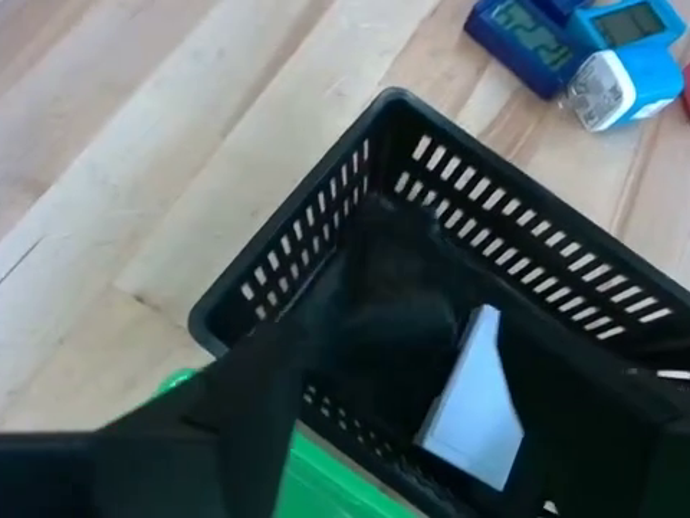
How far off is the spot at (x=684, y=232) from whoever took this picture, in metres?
about 0.231 metres

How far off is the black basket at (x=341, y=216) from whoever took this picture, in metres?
about 0.195 metres

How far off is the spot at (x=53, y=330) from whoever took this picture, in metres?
about 0.184 metres

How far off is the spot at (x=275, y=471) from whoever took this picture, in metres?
about 0.084 metres

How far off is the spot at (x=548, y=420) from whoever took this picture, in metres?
about 0.083 metres

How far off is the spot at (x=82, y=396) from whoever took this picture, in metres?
about 0.178 metres

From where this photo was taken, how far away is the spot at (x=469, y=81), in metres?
about 0.243 metres

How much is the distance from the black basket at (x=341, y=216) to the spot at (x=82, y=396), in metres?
about 0.120 metres

